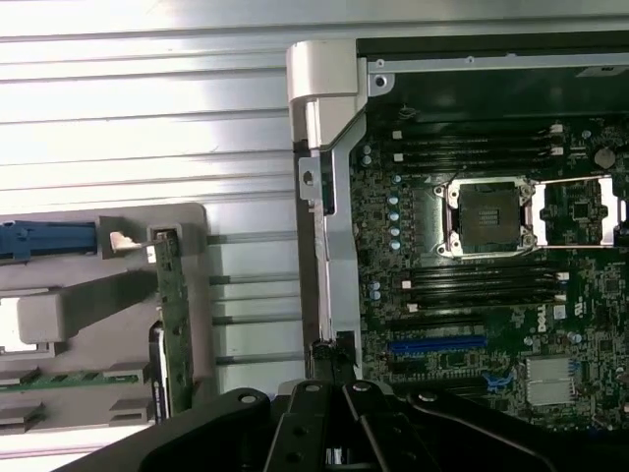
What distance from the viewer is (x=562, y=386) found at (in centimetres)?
36.3

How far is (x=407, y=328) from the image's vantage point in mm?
360

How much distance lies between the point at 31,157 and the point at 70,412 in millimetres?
248

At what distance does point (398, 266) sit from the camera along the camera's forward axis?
36.1 centimetres

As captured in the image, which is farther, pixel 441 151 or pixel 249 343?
pixel 249 343

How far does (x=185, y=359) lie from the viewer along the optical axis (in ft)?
1.080

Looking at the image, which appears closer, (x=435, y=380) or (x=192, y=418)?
(x=192, y=418)

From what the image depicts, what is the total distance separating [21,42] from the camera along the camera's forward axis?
0.366 metres

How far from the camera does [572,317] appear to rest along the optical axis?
0.367 meters

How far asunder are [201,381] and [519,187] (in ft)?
1.146

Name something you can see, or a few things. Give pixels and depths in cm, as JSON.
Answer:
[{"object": "motherboard", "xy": [442, 324], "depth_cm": 36.1}, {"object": "open CPU socket", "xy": [487, 216], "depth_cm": 35.9}, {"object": "gpu", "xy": [174, 314], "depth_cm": 31.3}]

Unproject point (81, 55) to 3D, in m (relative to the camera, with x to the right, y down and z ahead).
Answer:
(-0.223, -0.177, 0.366)

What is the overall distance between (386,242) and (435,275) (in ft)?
0.182

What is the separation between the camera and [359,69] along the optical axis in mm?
209

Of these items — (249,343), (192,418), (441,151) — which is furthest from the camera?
(249,343)

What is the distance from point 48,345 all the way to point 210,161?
8.96 inches

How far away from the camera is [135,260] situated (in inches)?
14.42

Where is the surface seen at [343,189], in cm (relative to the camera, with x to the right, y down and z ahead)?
(1.7, -3.0, 22.4)
